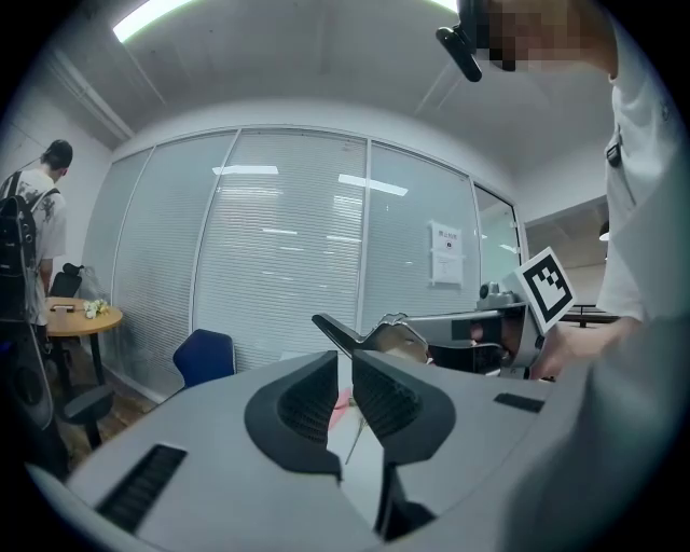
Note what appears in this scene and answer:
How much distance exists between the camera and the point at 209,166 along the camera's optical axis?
0.913 meters

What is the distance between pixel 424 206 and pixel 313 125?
3.727 feet

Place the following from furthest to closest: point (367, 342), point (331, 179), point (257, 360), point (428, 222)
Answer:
1. point (428, 222)
2. point (331, 179)
3. point (257, 360)
4. point (367, 342)

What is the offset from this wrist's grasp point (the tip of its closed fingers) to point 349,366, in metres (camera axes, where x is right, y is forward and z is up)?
(0.020, 0.694, -0.442)

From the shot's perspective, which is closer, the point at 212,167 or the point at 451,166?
the point at 212,167

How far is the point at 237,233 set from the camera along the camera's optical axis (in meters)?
0.923

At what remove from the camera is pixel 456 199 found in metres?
1.255

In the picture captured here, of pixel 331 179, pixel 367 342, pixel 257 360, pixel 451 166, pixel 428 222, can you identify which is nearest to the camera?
pixel 367 342

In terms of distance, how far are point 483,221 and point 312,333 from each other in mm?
1887

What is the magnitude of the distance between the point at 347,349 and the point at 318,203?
1037 mm

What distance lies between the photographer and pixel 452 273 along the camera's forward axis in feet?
3.784

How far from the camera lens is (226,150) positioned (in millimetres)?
942

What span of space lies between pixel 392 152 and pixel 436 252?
3.055 ft

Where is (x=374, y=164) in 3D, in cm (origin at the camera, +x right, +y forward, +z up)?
(23.8, 113.7, 86.6)

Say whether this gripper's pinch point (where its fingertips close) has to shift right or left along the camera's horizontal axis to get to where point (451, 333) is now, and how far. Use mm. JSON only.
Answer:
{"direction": "right", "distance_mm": 90}

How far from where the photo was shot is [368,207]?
42.45 inches

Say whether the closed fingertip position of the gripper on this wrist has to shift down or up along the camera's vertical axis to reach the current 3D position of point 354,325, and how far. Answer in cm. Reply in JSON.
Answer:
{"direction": "down", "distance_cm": 26.9}

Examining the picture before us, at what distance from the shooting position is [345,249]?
1029 mm

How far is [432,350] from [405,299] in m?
0.993

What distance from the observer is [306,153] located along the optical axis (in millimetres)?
1052

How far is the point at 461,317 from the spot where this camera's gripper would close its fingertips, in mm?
101

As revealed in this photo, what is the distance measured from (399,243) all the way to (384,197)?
1.169 ft

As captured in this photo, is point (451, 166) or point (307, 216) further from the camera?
point (451, 166)

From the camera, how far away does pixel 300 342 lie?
92.9 cm

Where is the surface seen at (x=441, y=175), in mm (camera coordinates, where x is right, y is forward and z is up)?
(906, 1258, 924)

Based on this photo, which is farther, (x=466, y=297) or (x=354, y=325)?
(x=466, y=297)

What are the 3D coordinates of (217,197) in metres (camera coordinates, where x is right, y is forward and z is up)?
(-0.894, 0.913, 0.534)
